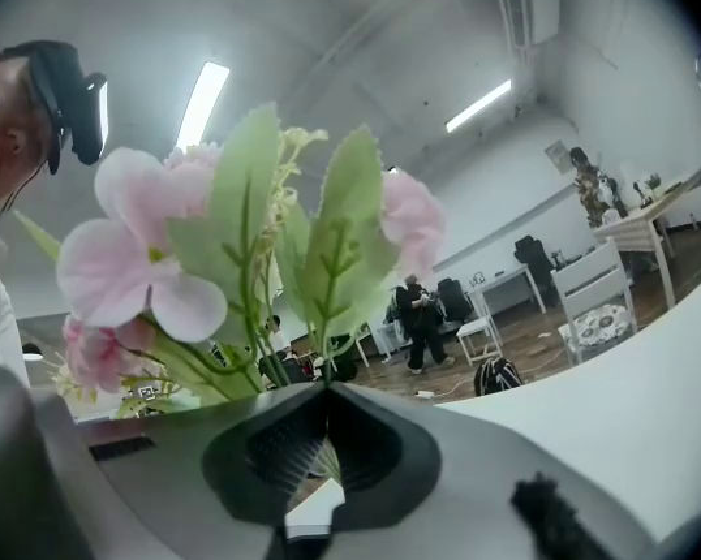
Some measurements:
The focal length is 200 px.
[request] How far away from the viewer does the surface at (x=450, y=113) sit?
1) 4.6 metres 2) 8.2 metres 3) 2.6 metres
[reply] 3
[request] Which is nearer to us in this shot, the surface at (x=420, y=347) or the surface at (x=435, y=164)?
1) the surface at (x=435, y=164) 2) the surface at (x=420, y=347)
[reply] 2
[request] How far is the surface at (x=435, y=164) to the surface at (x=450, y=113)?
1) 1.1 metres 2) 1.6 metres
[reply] 1
